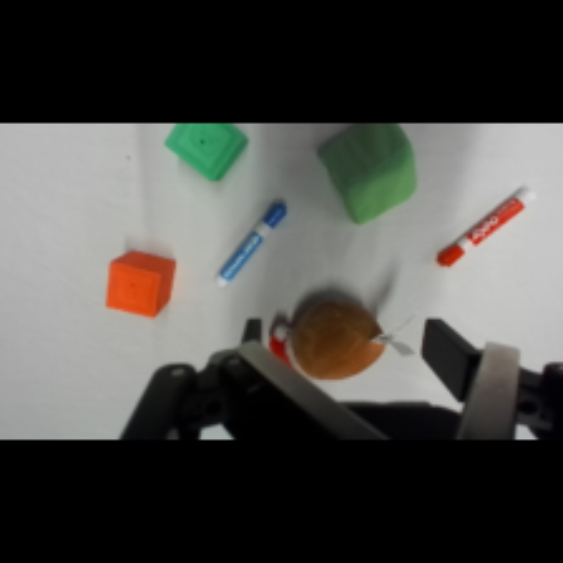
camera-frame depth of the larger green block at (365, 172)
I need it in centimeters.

Roughly 31.8cm.

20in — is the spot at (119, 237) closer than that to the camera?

yes

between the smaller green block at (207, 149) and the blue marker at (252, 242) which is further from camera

the blue marker

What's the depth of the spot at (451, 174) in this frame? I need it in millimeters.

Its depth is about 352mm.

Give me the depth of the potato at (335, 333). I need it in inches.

Somewhere near 13.1in.

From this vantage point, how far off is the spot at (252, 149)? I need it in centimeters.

The camera is 33.9cm from the spot at (252, 149).

